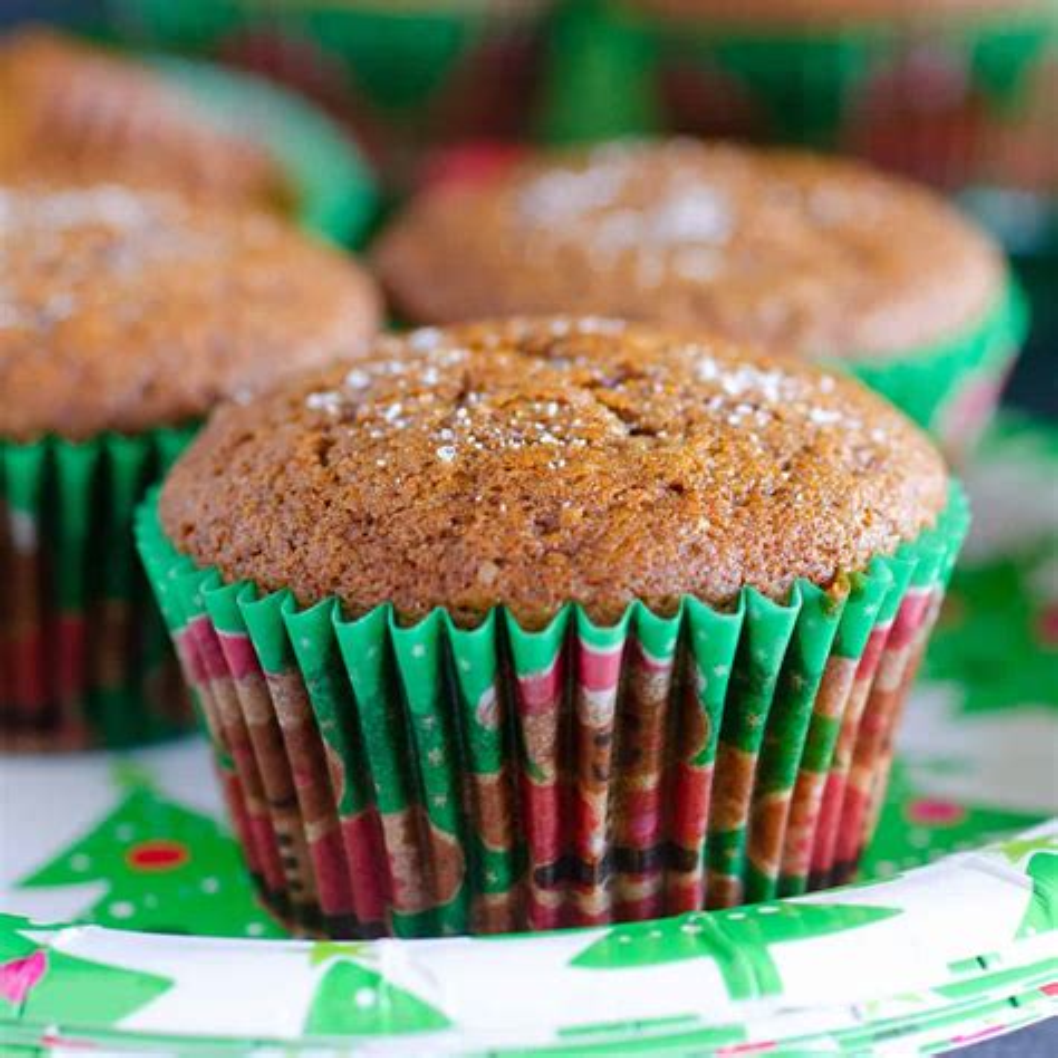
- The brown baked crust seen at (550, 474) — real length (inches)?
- Approximately 2.6 in.
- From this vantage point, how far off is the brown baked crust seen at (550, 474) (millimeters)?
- Approximately 196 mm.
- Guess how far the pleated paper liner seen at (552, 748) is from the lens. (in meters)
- Approximately 0.193 m.
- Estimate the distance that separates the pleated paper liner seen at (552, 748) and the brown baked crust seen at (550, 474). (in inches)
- Approximately 0.9 in.
